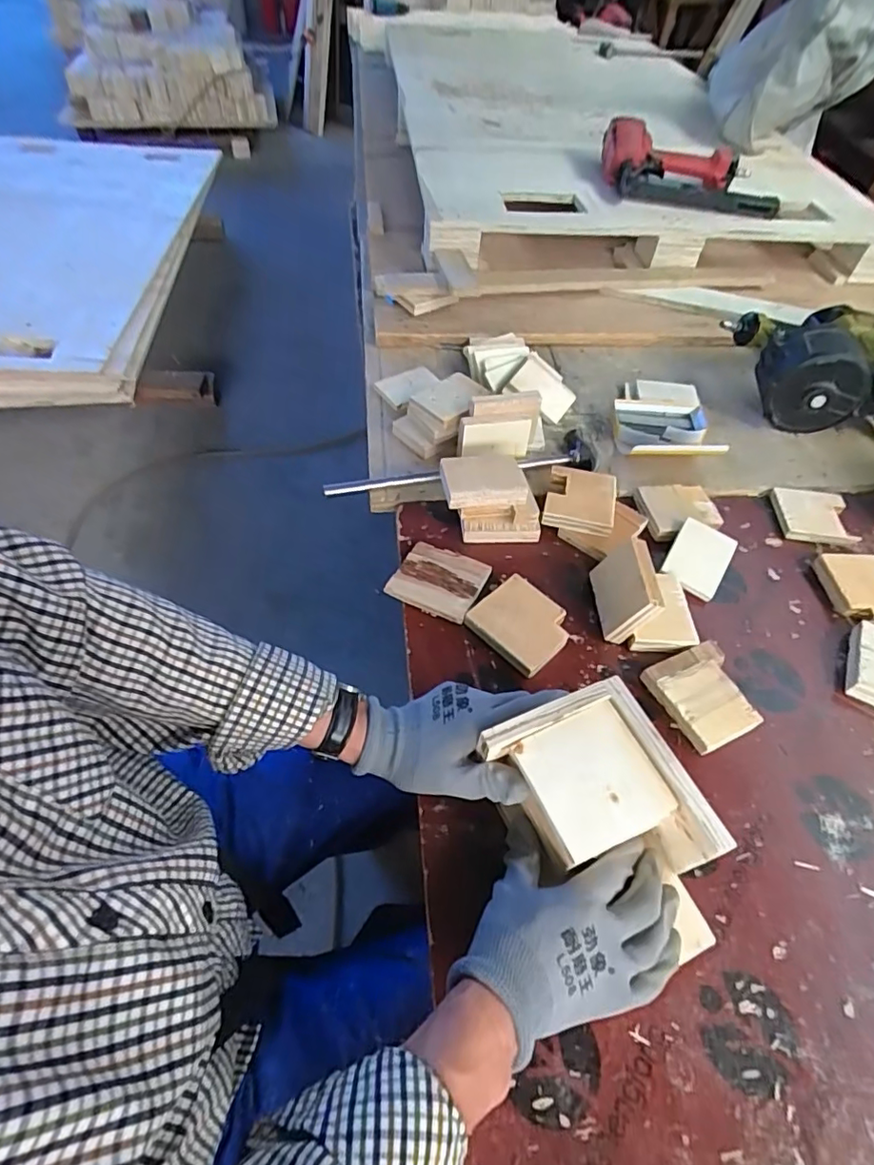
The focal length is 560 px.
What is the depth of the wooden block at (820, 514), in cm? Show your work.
Edges: (769, 492), (860, 540)
Physical size ≈ 13.3 cm
Size in the image = √((860 - 769)² + (540 - 492)²) = 103 px
Depth = focal length · physical size / size in the image = 560 · 13.3 / 103 = 72.3 cm
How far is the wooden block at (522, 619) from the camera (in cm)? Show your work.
Edges: (486, 595), (555, 655)
Physical size ≈ 9.7 cm
Size in the image = √((555 - 486)² + (655 - 595)²) = 91 px
Depth = focal length · physical size / size in the image = 560 · 9.7 / 91 = 59.7 cm
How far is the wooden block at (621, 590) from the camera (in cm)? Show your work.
Edges: (613, 549), (635, 631)
Physical size ≈ 9.0 cm
Size in the image = √((635 - 613)² + (631 - 549)²) = 85 px
Depth = focal length · physical size / size in the image = 560 · 9.0 / 85 = 59.3 cm
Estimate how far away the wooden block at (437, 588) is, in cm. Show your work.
Edges: (400, 564), (477, 598)
Physical size ≈ 9.3 cm
Size in the image = √((477 - 400)² + (598 - 564)²) = 84 px
Depth = focal length · physical size / size in the image = 560 · 9.3 / 84 = 62.0 cm
